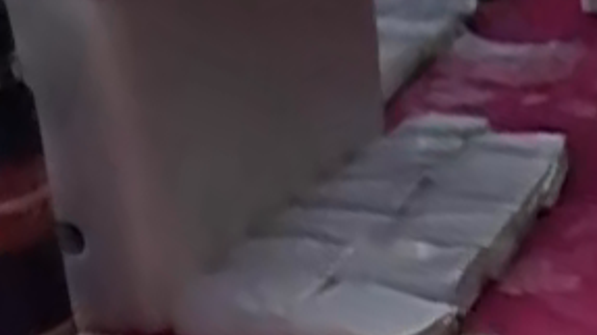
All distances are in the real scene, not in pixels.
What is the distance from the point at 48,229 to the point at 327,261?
183mm

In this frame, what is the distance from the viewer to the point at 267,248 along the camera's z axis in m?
0.815

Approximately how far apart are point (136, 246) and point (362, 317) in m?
0.172

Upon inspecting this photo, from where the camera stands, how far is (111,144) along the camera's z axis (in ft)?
2.602

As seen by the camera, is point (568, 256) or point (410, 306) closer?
point (410, 306)

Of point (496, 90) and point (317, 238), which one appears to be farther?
point (496, 90)

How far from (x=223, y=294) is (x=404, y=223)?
15.4cm

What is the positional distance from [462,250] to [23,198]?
0.914ft

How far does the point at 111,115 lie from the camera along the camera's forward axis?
2.554 ft

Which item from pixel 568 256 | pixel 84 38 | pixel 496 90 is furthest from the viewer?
pixel 496 90

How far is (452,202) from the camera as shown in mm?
862

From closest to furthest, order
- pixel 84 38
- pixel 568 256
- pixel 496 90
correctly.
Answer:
pixel 84 38 → pixel 568 256 → pixel 496 90

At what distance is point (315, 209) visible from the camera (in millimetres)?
893

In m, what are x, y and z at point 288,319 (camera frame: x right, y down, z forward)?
(-0.006, 0.092, 0.763)

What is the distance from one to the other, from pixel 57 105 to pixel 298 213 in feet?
0.629

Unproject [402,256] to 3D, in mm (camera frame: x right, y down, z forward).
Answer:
(66, 57, 808)

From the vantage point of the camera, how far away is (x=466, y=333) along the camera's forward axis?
75.6cm

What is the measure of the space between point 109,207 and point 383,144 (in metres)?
0.271

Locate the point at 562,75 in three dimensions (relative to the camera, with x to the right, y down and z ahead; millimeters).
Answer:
(244, -84, 1174)

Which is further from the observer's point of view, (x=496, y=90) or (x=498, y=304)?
(x=496, y=90)

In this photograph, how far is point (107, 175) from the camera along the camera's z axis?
80.9 centimetres

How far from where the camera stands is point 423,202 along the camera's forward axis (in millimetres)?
887

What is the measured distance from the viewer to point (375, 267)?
79.5 centimetres
